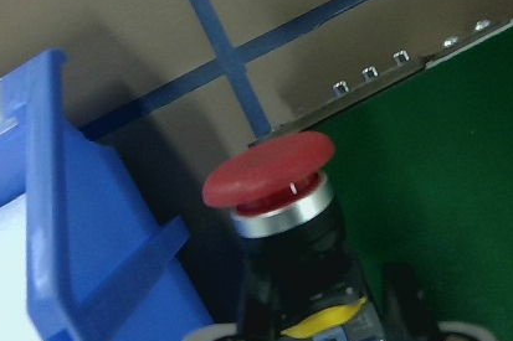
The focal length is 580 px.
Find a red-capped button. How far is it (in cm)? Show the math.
Position in the image: (255, 181)
Edges: (204, 196), (332, 154)
Span in the image = sqrt((332 - 204)**2 + (196 - 154)**2) = 135 px
Actual span ~ 3.7 cm
Distance = focal length * actual span / span in the image = 580 * 3.7 / 135 = 15.9 cm
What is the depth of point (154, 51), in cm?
31.4
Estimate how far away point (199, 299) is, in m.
0.306
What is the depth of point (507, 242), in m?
0.234
